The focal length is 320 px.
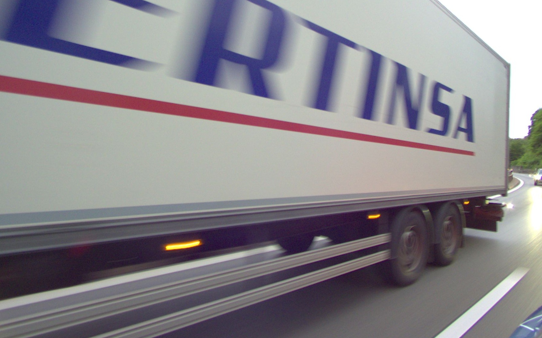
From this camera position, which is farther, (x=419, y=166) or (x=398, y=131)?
(x=419, y=166)

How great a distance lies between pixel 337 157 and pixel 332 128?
280mm

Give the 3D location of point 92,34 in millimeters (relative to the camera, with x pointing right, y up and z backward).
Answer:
(-936, 683, -1689)

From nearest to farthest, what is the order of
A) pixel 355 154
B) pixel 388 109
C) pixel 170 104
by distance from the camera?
pixel 170 104 → pixel 355 154 → pixel 388 109

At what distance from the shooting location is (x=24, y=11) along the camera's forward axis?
4.87ft

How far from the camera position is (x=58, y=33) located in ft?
5.20

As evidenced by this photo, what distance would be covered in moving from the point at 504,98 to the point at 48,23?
8050 millimetres

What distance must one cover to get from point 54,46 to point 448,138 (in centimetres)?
498

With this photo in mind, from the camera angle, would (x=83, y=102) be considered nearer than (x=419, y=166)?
Yes

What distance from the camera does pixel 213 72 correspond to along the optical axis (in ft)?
7.22

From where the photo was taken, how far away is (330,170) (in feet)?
10.0

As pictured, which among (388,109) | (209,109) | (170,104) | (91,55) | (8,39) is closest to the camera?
(8,39)

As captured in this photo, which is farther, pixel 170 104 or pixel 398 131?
pixel 398 131

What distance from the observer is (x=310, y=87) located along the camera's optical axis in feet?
9.33

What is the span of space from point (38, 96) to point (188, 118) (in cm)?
78

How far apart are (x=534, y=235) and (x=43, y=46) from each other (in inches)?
371

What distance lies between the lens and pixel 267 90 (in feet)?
8.26

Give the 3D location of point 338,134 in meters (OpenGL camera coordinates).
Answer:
(0.66, 0.32, -3.11)

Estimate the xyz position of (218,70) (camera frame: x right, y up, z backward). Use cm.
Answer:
(-36, 65, -222)

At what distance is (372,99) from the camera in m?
3.47

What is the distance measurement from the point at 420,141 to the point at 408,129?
36cm

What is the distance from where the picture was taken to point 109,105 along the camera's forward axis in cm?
175

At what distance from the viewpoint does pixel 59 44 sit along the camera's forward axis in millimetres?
1588
